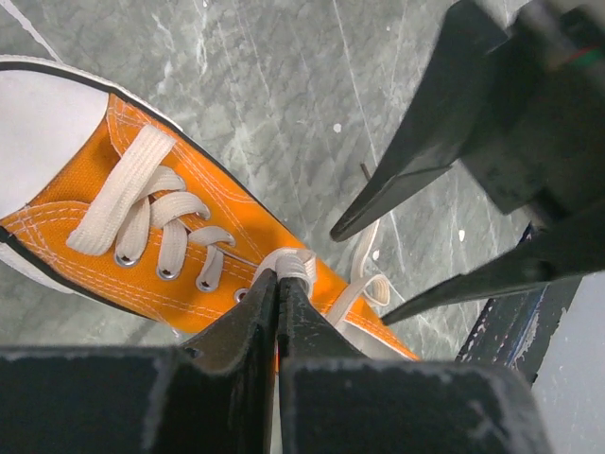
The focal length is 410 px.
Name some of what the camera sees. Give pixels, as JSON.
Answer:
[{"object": "laces", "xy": [134, 194]}]

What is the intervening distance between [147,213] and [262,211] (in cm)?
6.4

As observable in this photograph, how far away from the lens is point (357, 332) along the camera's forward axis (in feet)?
0.73

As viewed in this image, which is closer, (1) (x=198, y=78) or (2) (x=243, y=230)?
(2) (x=243, y=230)

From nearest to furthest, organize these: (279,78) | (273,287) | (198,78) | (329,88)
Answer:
(273,287) → (198,78) → (279,78) → (329,88)

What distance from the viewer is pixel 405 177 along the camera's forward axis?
0.18 m

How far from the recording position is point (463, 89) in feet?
0.46

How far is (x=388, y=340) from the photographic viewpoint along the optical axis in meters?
0.22

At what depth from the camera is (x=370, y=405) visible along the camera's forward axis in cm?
3.2

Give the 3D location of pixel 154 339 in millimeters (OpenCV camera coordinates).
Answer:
(-76, 57, 207)

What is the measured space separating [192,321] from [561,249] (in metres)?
0.14

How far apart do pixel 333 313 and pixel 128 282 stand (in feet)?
0.32

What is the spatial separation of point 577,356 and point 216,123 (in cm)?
50.3

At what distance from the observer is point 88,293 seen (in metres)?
0.16

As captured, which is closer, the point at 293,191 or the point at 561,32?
the point at 561,32

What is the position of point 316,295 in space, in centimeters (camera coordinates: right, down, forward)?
(0.7, 3.5, 20.8)

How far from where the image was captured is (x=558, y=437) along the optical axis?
0.46m

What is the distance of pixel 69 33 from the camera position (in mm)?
187
